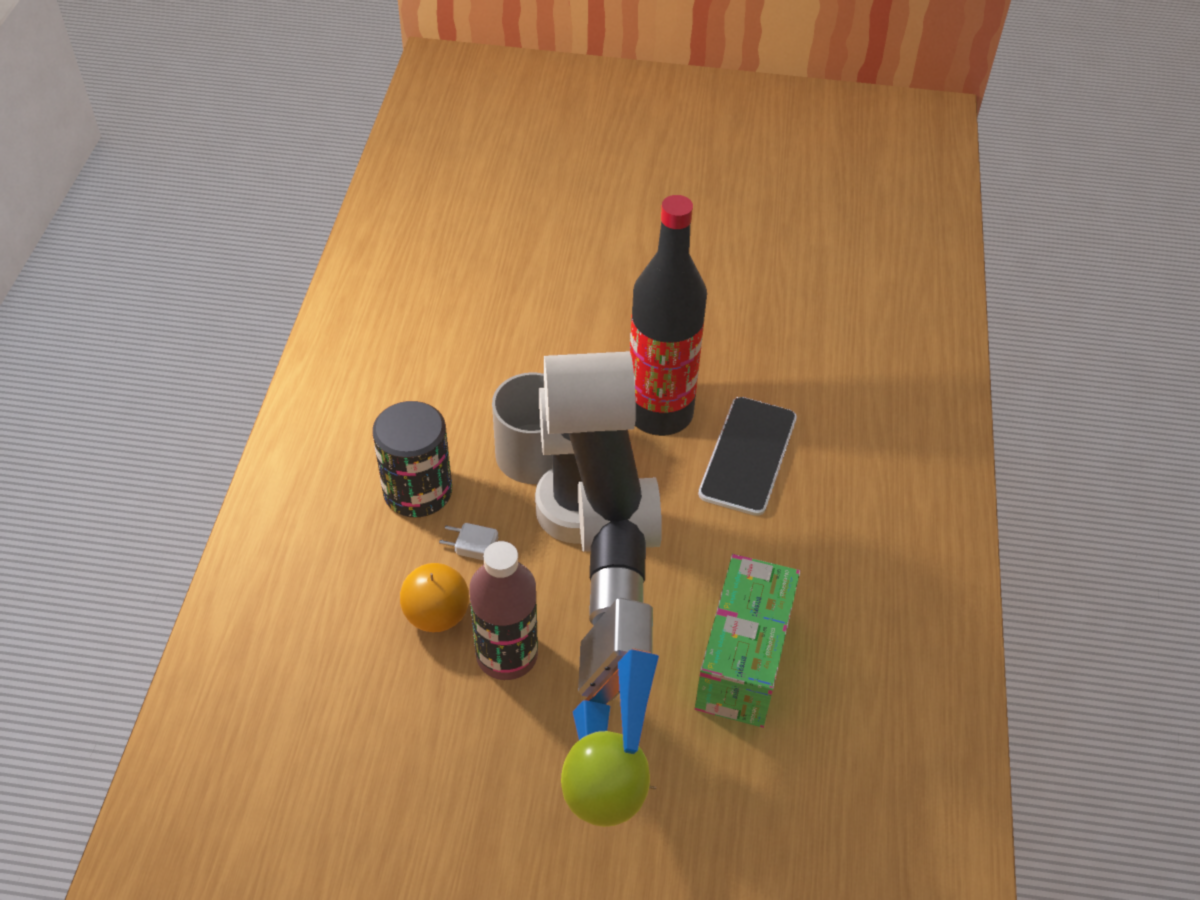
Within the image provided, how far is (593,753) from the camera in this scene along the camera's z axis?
1.099 metres

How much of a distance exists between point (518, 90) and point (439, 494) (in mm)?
734

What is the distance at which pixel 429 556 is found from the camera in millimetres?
1404

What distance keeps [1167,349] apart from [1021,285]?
0.296 m

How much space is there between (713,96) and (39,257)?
1.472 metres

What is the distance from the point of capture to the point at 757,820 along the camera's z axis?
1.230 m

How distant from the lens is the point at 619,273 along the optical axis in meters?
1.674

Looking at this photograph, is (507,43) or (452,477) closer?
(452,477)

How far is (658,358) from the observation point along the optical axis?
4.644ft

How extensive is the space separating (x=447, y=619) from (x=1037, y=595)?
124.5 centimetres

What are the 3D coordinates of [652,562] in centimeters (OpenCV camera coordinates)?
(5.4, 11.6, 140.5)

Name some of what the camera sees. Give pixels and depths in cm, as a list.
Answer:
- bottle [504, 614]: 122.4 cm
- plug [472, 540]: 139.9 cm

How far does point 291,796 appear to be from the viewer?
1236mm

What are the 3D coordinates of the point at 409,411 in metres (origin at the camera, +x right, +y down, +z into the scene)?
(-0.194, -0.039, 1.383)

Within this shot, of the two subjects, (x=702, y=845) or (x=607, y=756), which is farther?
(x=702, y=845)

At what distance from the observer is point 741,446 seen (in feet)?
4.902

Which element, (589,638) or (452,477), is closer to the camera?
(589,638)

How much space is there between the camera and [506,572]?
1200mm
